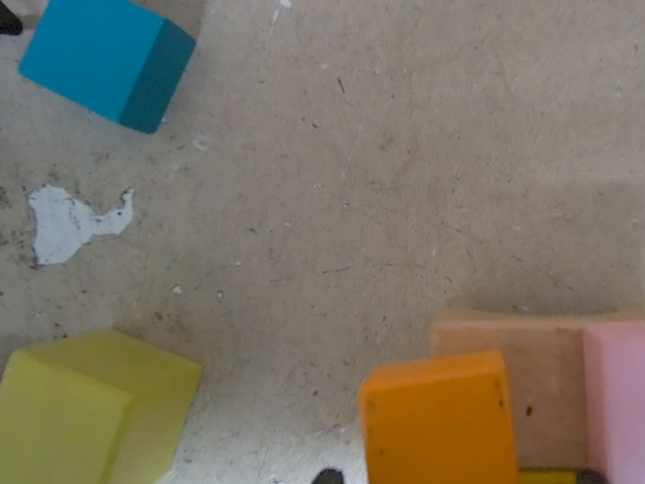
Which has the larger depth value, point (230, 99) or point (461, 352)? point (230, 99)
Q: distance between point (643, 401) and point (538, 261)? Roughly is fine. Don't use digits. five centimetres
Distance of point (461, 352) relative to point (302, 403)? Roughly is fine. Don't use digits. six centimetres
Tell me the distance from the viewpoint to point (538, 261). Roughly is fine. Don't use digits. thirteen centimetres
